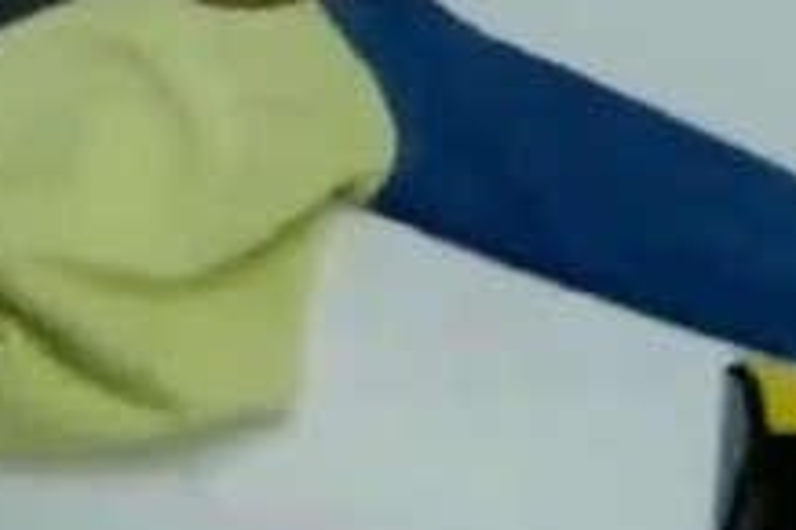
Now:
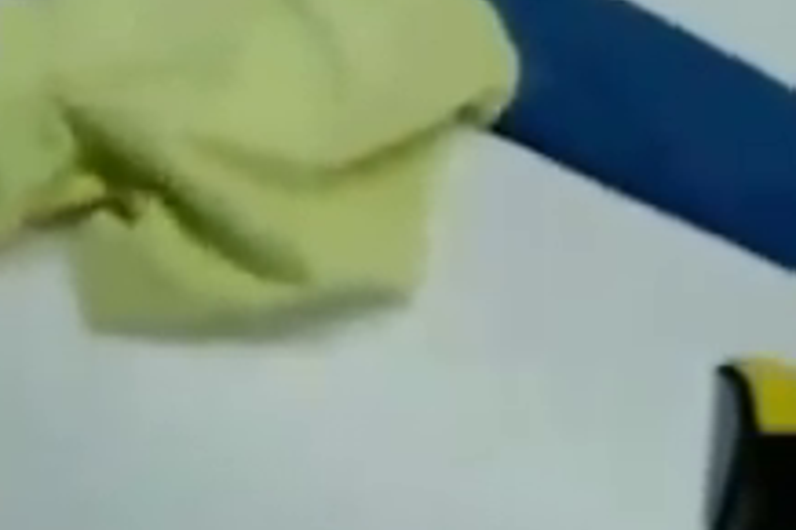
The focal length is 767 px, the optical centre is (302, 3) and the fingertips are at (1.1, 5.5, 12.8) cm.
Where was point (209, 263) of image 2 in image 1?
[74, 388]
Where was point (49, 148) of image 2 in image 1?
out of view
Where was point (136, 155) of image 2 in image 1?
out of view
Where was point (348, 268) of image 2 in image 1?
[217, 392]
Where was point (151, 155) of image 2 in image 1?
[2, 278]
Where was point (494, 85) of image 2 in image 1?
[370, 158]
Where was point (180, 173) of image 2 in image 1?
[33, 297]
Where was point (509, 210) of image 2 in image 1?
[395, 296]
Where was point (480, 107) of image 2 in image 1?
[355, 185]
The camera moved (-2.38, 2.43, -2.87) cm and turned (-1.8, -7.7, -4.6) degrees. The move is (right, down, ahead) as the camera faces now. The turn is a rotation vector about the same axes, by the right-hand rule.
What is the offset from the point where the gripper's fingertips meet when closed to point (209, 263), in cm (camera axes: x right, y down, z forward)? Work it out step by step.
In image 1: (74, 388)
Lens distortion: too large to triangulate
Depth by eye ≈ 29.1 cm
Right of the camera ≈ -3.7 cm
Down from the camera ≈ 10.4 cm
From the fingertips = (right, down, depth) - fingertips = (-3.7, 10.4, 29.1) - (1.1, 5.5, 12.8) = (-4.8, 4.9, 16.3) cm
Between the fingers? no
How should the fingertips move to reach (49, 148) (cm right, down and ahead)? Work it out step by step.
In image 1: out of view, so can't triangulate
Depth by eye ≈ 33.2 cm
Right of the camera ≈ -11.6 cm
Down from the camera ≈ 6.6 cm
From the fingertips = (right, down, depth) - fingertips = (-11.6, 6.6, 33.2) - (1.1, 5.5, 12.8) = (-12.7, 1.1, 20.4) cm
Between the fingers? no
